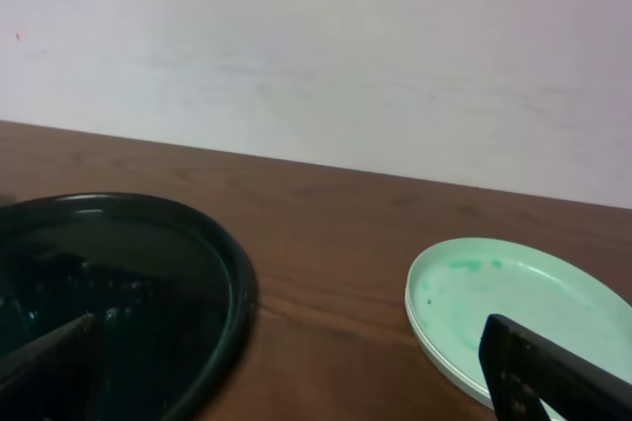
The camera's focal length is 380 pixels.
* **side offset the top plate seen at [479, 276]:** right: 18.3 cm
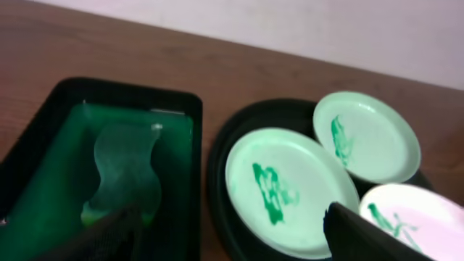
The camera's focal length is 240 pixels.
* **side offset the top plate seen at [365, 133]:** right: 23.4 cm
